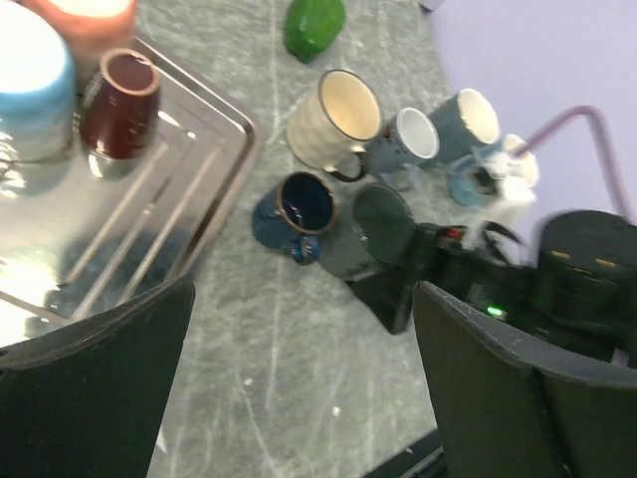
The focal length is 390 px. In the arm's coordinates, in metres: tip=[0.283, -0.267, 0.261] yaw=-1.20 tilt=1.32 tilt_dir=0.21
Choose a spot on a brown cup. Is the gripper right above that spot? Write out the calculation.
Brown cup: at (120, 102)
Going straight down, the gripper lands at: (156, 349)
Error right in the picture ≈ -0.074 m
Error up in the picture ≈ 0.174 m
Picture right, in the arm's axes = (cos(yaw), sin(yaw)) = (cos(-1.20), sin(-1.20)) = (0.362, -0.932)
Picture up, in the arm's axes = (-sin(yaw), cos(yaw)) = (0.932, 0.362)
Move = error right · picture right + error up · picture up = -0.074 · (0.362, -0.932) + 0.174 · (0.932, 0.362) = (0.135, 0.132) m
New position = tip + move = (0.283, -0.267) + (0.135, 0.132) = (0.418, -0.135) m
Distance to move = √(0.135² + 0.132²) = 0.189 m
Lined up (within 0.02 m)? 0.189 ≥ 0.02, so no
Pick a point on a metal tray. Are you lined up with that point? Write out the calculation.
Metal tray: at (98, 229)
Going straight down, the gripper lands at: (156, 349)
Error right in the picture ≈ -0.066 m
Error up in the picture ≈ 0.095 m
Picture right, in the arm's axes = (cos(yaw), sin(yaw)) = (cos(-1.20), sin(-1.20)) = (0.362, -0.932)
Picture up, in the arm's axes = (-sin(yaw), cos(yaw)) = (0.932, 0.362)
Move = error right · picture right + error up · picture up = -0.066 · (0.362, -0.932) + 0.095 · (0.932, 0.362) = (0.065, 0.096) m
New position = tip + move = (0.283, -0.267) + (0.065, 0.096) = (0.348, -0.171) m
Distance to move = √(0.065² + 0.096²) = 0.116 m
Lined up (within 0.02 m)? 0.116 ≥ 0.02, so no
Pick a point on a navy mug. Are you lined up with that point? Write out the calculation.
Navy mug: at (311, 218)
Going straight down, the gripper lands at: (156, 349)
Error right in the picture ≈ 0.119 m
Error up in the picture ≈ 0.136 m
Picture right, in the arm's axes = (cos(yaw), sin(yaw)) = (cos(-1.20), sin(-1.20)) = (0.362, -0.932)
Picture up, in the arm's axes = (-sin(yaw), cos(yaw)) = (0.932, 0.362)
Move = error right · picture right + error up · picture up = 0.119 · (0.362, -0.932) + 0.136 · (0.932, 0.362) = (0.170, -0.062) m
New position = tip + move = (0.283, -0.267) + (0.170, -0.062) = (0.453, -0.329) m
Distance to move = √(0.170² + (-0.062)²) = 0.181 m
Lined up (within 0.02 m)? 0.181 ≥ 0.02, so no
